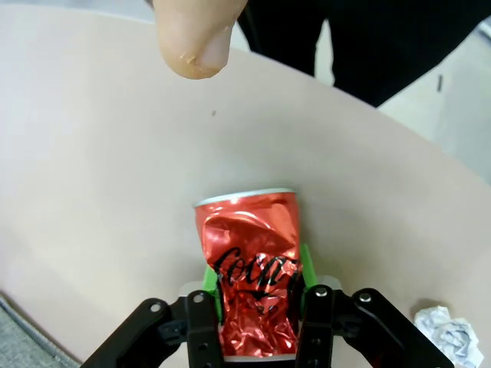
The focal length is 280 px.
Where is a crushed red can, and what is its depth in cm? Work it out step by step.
Location: (248, 229)
Edges: (218, 278), (301, 269)
Size in the image = √((301 - 218)² + (278 - 269)²) = 83 px
Real size ≈ 3.6 cm
Depth = focal length · real size / size in the image = 280 · 3.6 / 83 = 12.1 cm
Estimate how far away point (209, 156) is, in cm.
16.6
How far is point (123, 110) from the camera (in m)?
0.175
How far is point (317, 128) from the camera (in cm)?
15.8
